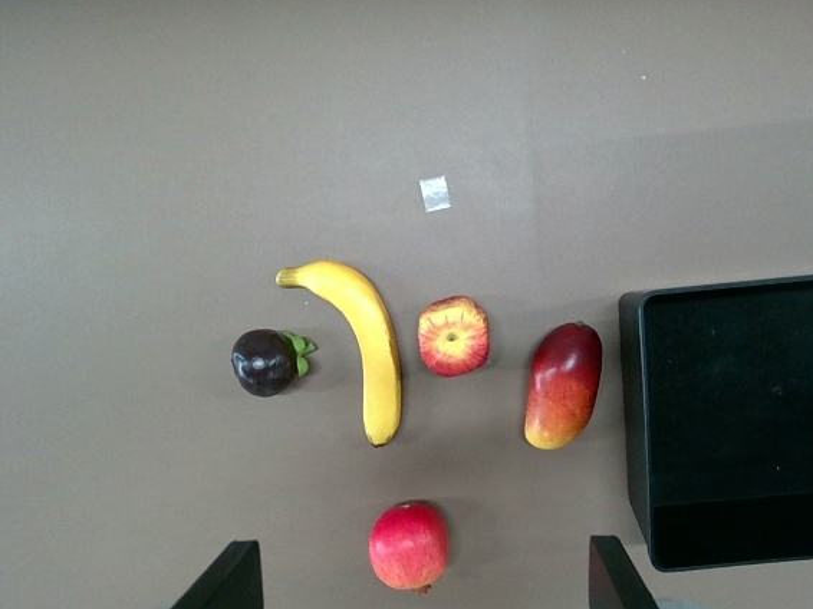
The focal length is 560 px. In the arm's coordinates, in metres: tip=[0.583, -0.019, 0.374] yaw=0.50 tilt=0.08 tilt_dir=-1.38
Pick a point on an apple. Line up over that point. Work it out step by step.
Apple: pixel (454, 321)
Where the gripper would land: (461, 352)
Offset right in the image ≈ -0.005 m
Offset up in the image ≈ 0.028 m
Image right, in the arm's axes = (cos(yaw), sin(yaw)) = (cos(0.50), sin(0.50)) = (0.878, 0.479)
Image up, in the arm's axes = (-sin(yaw), cos(yaw)) = (-0.479, 0.878)
Move = offset right × image right + offset up × image up = -0.005 × (0.878, 0.479) + 0.028 × (-0.479, 0.878) = (-0.018, 0.022) m
Target = tip + move = (0.583, -0.019) + (-0.018, 0.022) = (0.565, 0.003) m
Distance to move = √((-0.018)² + 0.022²) = 0.028 m
Lined up to begin with (within 0.02 m)? 0.028 ≥ 0.02, so no
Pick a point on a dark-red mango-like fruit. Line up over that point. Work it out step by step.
Dark-red mango-like fruit: pixel (566, 364)
Where the gripper would land: (461, 352)
Offset right in the image ≈ 0.092 m
Offset up in the image ≈ -0.014 m
Image right, in the arm's axes = (cos(yaw), sin(yaw)) = (cos(0.50), sin(0.50)) = (0.878, 0.479)
Image up, in the arm's axes = (-sin(yaw), cos(yaw)) = (-0.479, 0.878)
Move = offset right × image right + offset up × image up = 0.092 × (0.878, 0.479) + (-0.014) × (-0.479, 0.878) = (0.087, 0.032) m
Target = tip + move = (0.583, -0.019) + (0.087, 0.032) = (0.670, 0.013) m
Distance to move = √(0.087² + 0.032²) = 0.093 m
Lined up to begin with (within 0.02 m)? 0.093 ≥ 0.02, so no
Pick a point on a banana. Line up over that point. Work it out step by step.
Banana: pixel (336, 283)
Where the gripper would land: (461, 352)
Offset right in the image ≈ -0.112 m
Offset up in the image ≈ 0.060 m
Image right, in the arm's axes = (cos(yaw), sin(yaw)) = (cos(0.50), sin(0.50)) = (0.878, 0.479)
Image up, in the arm's axes = (-sin(yaw), cos(yaw)) = (-0.479, 0.878)
Move = offset right × image right + offset up × image up = -0.112 × (0.878, 0.479) + 0.060 × (-0.479, 0.878) = (-0.127, -0.001) m
Target = tip + move = (0.583, -0.019) + (-0.127, -0.001) = (0.456, -0.020) m
Distance to move = √((-0.127)² + (-0.001)²) = 0.127 m
Lined up to begin with (within 0.02 m)? 0.127 ≥ 0.02, so no
